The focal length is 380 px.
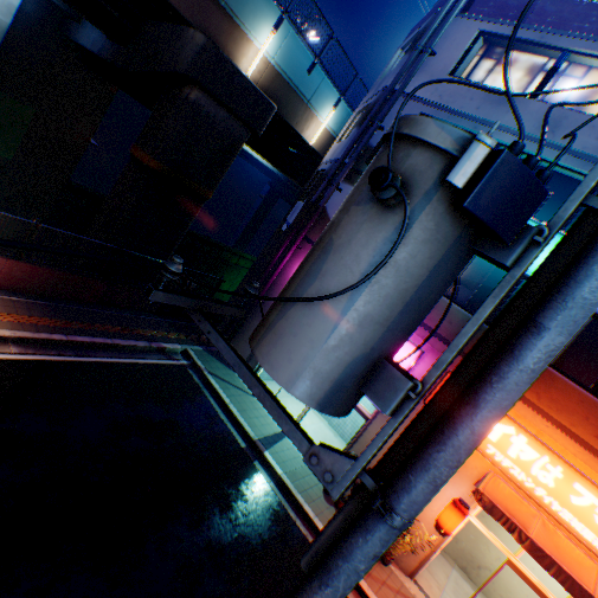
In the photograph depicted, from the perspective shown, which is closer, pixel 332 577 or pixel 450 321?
pixel 332 577

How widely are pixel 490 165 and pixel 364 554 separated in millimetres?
2009

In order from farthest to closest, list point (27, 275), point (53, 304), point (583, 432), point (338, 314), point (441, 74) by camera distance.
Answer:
point (441, 74) > point (53, 304) > point (27, 275) > point (583, 432) > point (338, 314)

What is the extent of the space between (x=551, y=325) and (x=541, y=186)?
637 millimetres

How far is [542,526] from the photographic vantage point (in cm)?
955

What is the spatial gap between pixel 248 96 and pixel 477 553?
17.1 m

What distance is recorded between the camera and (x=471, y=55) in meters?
12.6

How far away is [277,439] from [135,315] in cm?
663

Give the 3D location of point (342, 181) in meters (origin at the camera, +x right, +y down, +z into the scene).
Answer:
(1.56, -4.30, 13.62)

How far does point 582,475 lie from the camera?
9.36 m

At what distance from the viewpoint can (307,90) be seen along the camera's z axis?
1581 cm

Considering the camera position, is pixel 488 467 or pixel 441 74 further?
pixel 441 74

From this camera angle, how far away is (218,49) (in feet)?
37.6

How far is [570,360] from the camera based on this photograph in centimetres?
1023

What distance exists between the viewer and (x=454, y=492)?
10768 millimetres

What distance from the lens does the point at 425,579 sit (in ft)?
37.7

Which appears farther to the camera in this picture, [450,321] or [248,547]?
[450,321]

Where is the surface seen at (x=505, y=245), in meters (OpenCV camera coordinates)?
(1.02, -0.27, 1.95)

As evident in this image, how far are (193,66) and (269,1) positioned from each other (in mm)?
3895

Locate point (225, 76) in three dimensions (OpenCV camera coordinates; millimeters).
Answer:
(-2498, -7544, 12174)

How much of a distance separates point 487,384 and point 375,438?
656 mm

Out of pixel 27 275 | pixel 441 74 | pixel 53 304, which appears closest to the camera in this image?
pixel 27 275

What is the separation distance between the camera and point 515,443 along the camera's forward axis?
33.1ft
